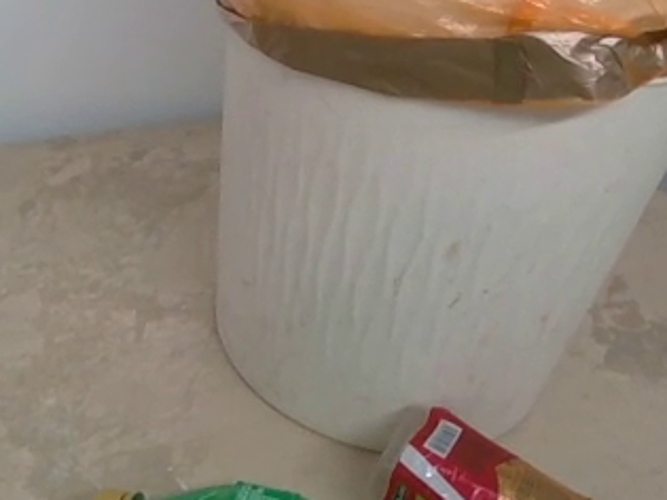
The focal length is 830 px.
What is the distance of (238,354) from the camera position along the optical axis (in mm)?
493

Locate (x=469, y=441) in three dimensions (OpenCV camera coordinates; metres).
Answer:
(0.066, 0.093, 0.412)

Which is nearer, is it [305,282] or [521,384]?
[305,282]

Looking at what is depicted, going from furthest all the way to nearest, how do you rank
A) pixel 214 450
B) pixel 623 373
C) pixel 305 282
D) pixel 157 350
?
1. pixel 623 373
2. pixel 157 350
3. pixel 214 450
4. pixel 305 282

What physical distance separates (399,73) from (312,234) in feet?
0.332

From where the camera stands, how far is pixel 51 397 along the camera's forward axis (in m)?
0.460

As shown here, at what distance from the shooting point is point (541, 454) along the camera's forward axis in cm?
49.6

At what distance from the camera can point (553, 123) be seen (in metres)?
0.331

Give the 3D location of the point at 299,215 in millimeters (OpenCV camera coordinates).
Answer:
(-17, -17, 395)

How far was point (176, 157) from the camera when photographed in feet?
2.257

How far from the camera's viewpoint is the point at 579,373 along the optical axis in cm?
56.1

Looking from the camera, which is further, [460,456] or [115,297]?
[115,297]

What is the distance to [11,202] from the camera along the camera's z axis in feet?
1.957

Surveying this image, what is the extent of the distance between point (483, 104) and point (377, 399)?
7.26 inches

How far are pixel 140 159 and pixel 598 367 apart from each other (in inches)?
15.18

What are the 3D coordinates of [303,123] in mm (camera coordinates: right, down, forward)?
(-13, -56, 365)

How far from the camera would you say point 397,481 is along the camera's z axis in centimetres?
40.1

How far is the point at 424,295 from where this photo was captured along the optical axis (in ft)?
1.294

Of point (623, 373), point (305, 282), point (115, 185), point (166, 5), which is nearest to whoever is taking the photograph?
point (305, 282)

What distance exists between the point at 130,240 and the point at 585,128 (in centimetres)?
35.5

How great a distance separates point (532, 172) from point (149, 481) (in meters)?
0.248

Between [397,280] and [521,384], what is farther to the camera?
[521,384]

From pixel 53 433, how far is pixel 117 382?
5.0 cm
